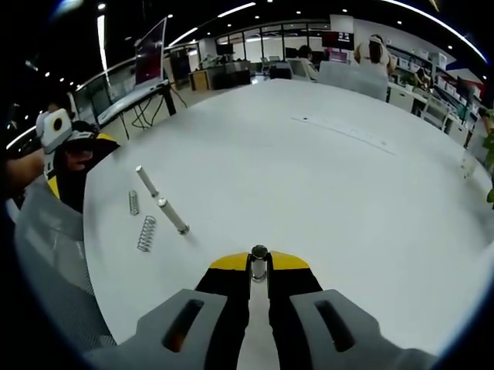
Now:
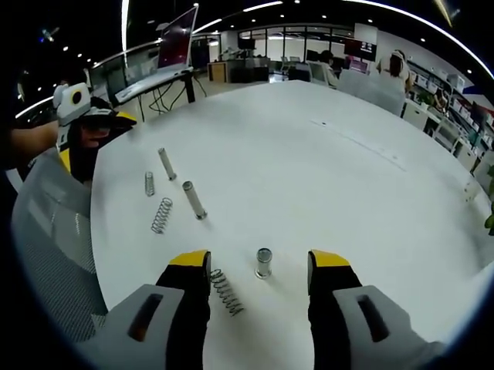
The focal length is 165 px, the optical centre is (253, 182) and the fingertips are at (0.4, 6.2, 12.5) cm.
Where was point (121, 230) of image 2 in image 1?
[111, 252]
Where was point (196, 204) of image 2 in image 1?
[176, 220]
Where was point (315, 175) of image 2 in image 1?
[301, 172]
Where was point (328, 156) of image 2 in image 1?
[314, 150]
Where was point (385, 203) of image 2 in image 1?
[380, 191]
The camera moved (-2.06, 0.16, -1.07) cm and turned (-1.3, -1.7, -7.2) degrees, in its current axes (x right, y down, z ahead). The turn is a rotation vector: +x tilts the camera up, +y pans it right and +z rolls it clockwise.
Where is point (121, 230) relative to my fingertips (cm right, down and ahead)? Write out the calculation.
Match in image 1: (111, 252)
Lens distortion: too large to triangulate
Depth by eye ≈ 18.1 cm
Right of the camera ≈ -20.0 cm
Down from the camera ≈ 7.3 cm
From the fingertips = (right, down, depth) - fingertips = (-20.0, 7.3, 18.1) - (0.4, 6.2, 12.5) = (-20.4, 1.1, 5.6) cm
Is that point where the fingertips would close? no
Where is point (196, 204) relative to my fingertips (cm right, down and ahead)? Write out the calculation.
Match in image 1: (176, 220)
Lens distortion: too large to triangulate
Depth by eye ≈ 18.5 cm
Right of the camera ≈ -6.8 cm
Down from the camera ≈ 2.6 cm
From the fingertips = (right, down, depth) - fingertips = (-6.8, 2.6, 18.5) - (0.4, 6.2, 12.5) = (-7.2, -3.6, 6.0) cm
Is that point where the fingertips would close? no
